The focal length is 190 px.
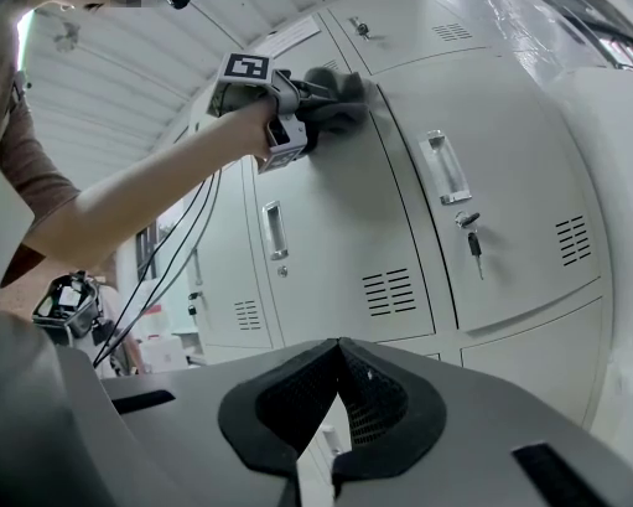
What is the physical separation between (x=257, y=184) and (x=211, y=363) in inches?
19.38

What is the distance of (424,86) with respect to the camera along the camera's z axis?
21.3 centimetres

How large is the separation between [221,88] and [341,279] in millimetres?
303

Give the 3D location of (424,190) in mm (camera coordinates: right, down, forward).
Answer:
(146, -87, 223)

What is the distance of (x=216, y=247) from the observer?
427mm

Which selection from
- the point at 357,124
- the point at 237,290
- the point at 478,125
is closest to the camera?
the point at 478,125

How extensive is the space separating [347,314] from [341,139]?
0.931ft

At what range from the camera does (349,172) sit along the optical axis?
274mm

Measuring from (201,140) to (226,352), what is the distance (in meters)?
0.452

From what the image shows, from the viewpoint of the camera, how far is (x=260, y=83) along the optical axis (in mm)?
171

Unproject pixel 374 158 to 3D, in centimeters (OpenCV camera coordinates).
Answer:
(8.6, -14.5, 25.6)

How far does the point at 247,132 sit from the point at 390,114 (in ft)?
0.719

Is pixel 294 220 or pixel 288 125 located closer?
pixel 288 125

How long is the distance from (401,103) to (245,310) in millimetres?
481

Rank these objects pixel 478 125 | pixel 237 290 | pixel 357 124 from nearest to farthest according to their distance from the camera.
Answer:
pixel 478 125, pixel 357 124, pixel 237 290

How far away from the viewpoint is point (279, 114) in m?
0.202

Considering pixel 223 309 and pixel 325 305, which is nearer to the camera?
pixel 325 305

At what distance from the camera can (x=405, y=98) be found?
228 mm

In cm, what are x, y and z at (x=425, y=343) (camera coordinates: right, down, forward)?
(14.9, 12.7, 22.0)

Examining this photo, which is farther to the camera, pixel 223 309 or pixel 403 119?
pixel 223 309

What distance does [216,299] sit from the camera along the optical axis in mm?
429

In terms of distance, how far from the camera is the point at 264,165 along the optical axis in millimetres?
234

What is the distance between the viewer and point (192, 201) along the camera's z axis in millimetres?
479
